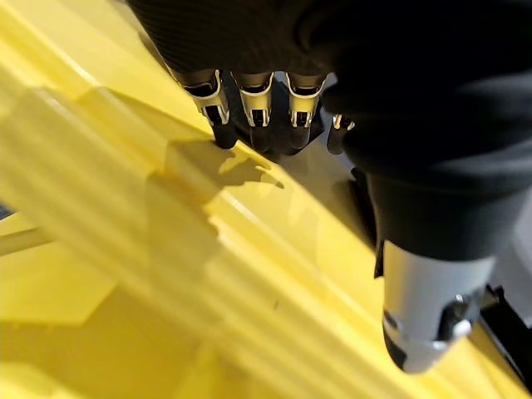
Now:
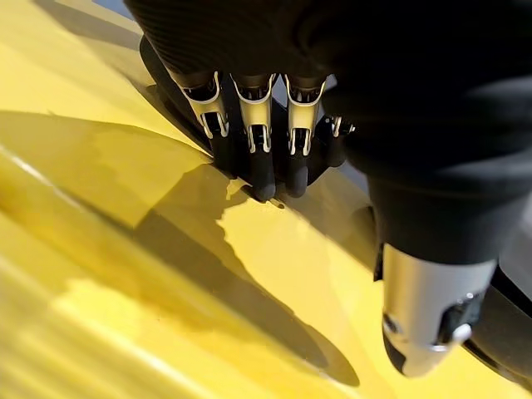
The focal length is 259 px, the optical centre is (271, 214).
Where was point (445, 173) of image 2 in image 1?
on the gripper
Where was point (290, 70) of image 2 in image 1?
on the gripper
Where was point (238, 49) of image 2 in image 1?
on the gripper
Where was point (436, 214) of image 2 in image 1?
on the gripper
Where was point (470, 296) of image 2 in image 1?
on the gripper
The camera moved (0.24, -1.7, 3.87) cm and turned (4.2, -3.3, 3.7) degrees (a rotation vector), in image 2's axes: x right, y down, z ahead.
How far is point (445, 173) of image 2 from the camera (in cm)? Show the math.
Same point in image 1: it moves with the camera, so can't triangulate
Depth by eye ≈ 4.7 cm
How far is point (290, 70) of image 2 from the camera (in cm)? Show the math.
Same point in image 1: it moves with the camera, so can't triangulate
Depth by eye ≈ 7.9 cm
